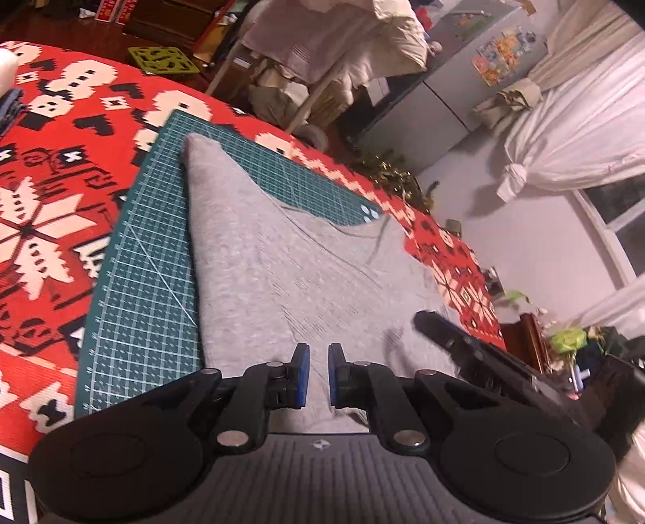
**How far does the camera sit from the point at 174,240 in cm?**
19.3

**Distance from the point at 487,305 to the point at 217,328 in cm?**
54.2

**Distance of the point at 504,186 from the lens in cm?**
128.3

